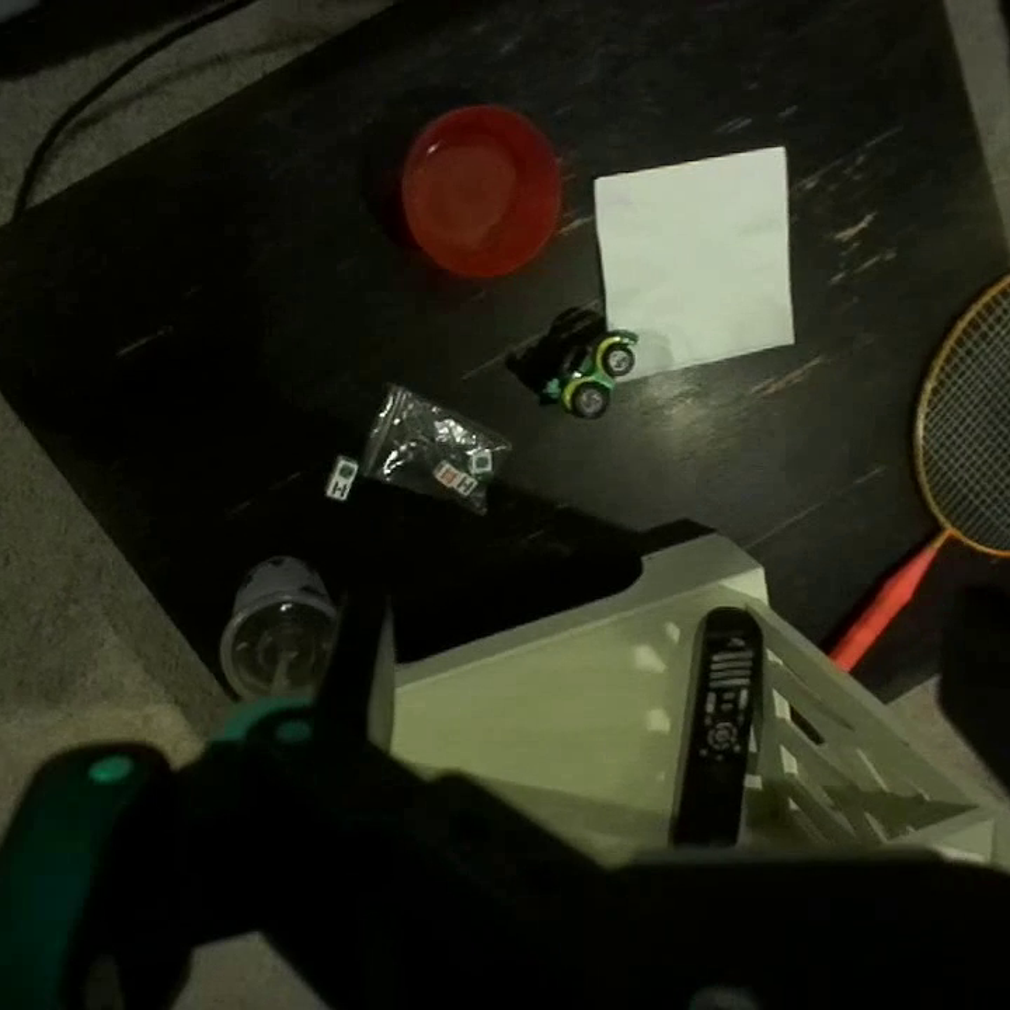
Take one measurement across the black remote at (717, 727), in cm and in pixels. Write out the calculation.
Actual size ~ 6.5 cm
Edge pixels: (685, 723), (759, 733)
Apparent size = sqrt((759 - 685)**2 + (733 - 723)**2) = 75 px
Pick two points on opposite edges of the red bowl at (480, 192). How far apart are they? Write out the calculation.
Actual size ~ 12.6 cm
Edge pixels: (481, 104), (481, 278)
Apparent size = 278 - 104 = 174 px
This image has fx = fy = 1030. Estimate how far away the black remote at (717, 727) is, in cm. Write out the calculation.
Depth = focal length * actual size / apparent size = 1030 * 6.5 / 75 = 89.3 cm
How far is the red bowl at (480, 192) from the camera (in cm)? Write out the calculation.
Depth = focal length * actual size / apparent size = 1030 * 12.6 / 174 = 74.6 cm
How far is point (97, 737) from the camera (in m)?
1.33
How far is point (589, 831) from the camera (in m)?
0.93
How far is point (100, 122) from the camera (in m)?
1.10
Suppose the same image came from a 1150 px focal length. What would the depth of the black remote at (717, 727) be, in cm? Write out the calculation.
Depth = focal length * actual size / apparent size = 1150 * 6.5 / 75 = 99.7 cm
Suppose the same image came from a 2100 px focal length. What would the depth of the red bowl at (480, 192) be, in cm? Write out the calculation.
Depth = focal length * actual size / apparent size = 2100 * 12.6 / 174 = 152.1 cm
